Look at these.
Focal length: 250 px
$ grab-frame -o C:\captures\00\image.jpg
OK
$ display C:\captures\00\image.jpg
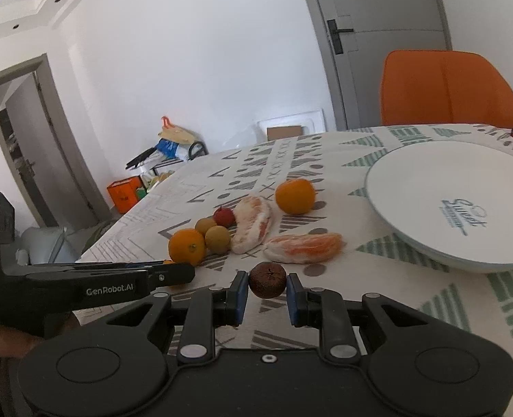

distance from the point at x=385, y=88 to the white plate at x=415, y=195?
48.3 cm.
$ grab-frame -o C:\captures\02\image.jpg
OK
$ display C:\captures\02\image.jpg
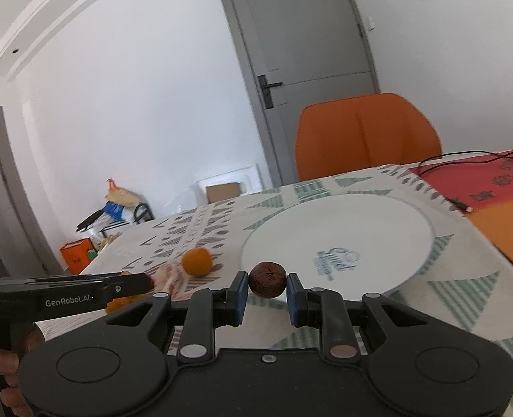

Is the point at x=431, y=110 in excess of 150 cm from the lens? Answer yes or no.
No.
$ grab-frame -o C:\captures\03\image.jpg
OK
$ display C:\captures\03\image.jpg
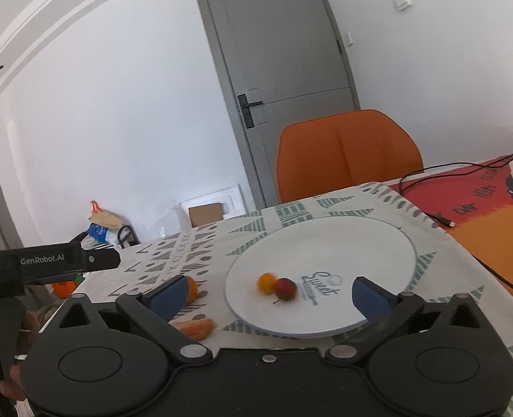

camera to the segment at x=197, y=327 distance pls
24.1 cm.
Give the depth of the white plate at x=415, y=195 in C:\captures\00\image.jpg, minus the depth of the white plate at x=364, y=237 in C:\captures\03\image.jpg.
-7.2 cm.
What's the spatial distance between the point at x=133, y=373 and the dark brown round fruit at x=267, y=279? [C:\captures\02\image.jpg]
8.9 cm.
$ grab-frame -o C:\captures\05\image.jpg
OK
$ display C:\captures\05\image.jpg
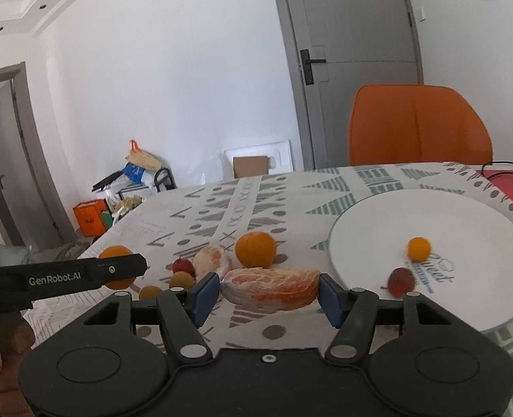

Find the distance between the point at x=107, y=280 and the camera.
13.8 cm.
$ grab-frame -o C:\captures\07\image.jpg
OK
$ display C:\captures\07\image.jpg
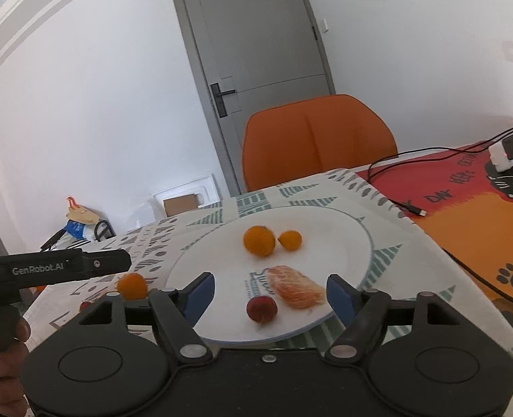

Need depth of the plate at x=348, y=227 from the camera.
25.0 cm.
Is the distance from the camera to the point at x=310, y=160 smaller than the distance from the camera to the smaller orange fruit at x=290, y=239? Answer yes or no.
No.
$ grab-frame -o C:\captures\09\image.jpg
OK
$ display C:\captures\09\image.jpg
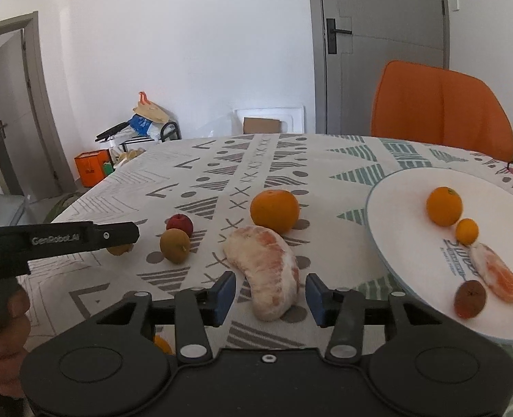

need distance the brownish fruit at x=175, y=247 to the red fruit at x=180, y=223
2.9 cm.
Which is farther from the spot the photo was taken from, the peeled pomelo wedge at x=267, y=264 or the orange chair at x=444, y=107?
The orange chair.
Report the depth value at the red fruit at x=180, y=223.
22.1 cm.
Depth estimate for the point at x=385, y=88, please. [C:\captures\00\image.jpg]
55.4 cm.
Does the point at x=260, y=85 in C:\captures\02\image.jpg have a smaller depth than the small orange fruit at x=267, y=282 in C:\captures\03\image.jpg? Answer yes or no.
No.
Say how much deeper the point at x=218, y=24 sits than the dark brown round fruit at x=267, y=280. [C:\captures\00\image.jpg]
126.2 cm.
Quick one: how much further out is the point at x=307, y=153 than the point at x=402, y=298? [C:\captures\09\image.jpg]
28.1 cm.
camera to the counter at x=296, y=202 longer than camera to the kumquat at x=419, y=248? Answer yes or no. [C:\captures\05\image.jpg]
Yes.
